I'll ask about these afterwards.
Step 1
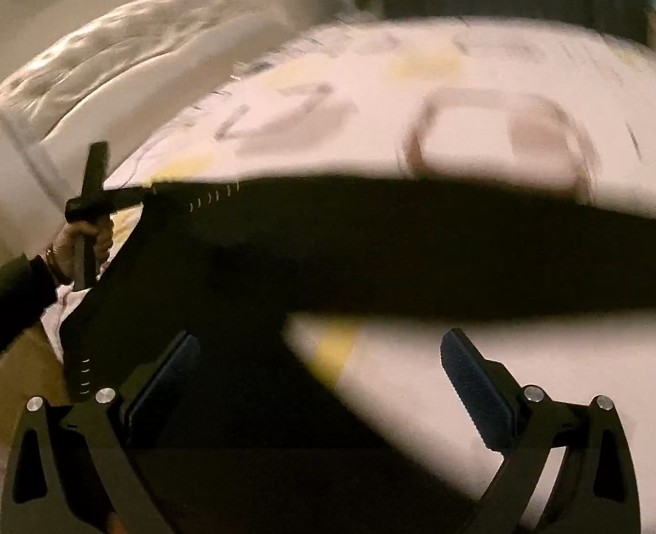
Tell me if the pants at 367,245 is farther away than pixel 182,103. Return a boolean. false
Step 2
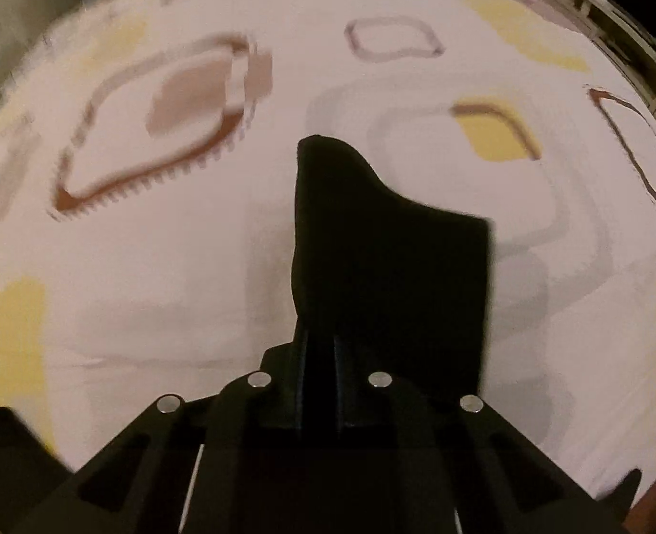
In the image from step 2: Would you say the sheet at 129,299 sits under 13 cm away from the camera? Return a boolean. false
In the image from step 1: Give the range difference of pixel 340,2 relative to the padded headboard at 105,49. 103.1 cm
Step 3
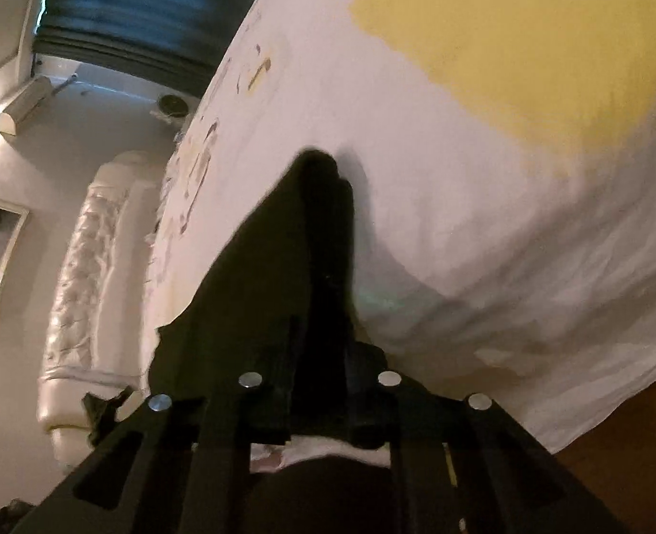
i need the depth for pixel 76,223 143.9 cm
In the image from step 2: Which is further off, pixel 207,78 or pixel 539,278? pixel 207,78
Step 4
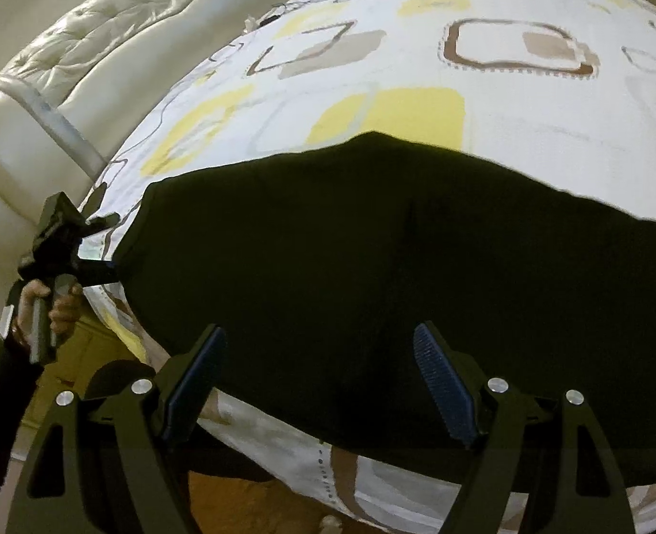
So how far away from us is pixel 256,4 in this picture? 85.4 cm
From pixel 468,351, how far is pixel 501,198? 11.0 cm
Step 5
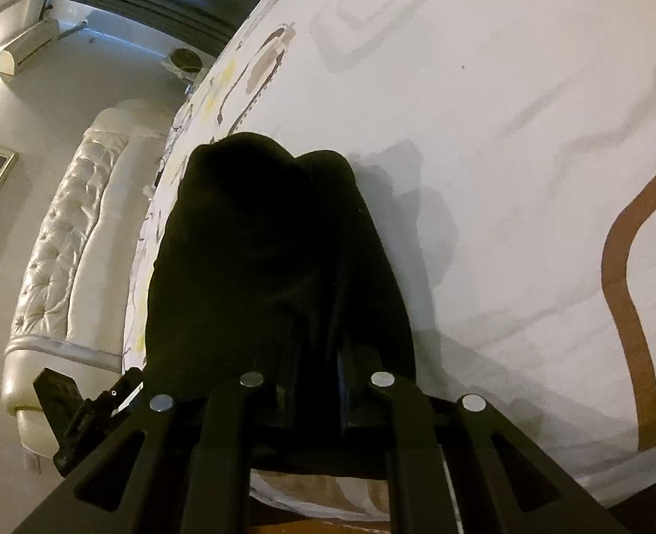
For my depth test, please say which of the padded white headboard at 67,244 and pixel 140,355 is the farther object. the padded white headboard at 67,244
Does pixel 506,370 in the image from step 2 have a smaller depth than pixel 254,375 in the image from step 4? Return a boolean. true
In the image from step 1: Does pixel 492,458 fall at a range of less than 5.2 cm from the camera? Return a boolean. false
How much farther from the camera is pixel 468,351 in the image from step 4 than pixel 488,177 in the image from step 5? 5.1 cm
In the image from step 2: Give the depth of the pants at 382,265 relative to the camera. 15.5 cm
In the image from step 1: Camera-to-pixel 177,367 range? 9.0 cm
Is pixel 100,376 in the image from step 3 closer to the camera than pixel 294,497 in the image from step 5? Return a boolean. false
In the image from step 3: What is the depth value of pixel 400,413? 6.6 cm
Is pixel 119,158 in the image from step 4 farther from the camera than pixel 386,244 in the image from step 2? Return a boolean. true
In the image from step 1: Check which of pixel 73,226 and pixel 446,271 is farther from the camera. pixel 73,226
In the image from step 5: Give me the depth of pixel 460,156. 10.9 cm
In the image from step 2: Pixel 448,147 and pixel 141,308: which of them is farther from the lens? pixel 448,147
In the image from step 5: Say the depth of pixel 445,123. 11.7 cm
